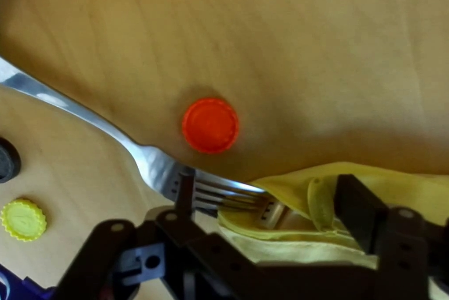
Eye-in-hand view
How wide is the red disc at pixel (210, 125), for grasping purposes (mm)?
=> 32
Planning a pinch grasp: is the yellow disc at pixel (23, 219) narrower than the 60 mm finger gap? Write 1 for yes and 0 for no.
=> 1
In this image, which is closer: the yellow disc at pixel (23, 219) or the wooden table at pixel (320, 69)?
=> wooden table
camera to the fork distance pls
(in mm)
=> 193
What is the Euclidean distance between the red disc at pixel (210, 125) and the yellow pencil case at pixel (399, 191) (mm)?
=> 101
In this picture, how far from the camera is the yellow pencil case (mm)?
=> 158
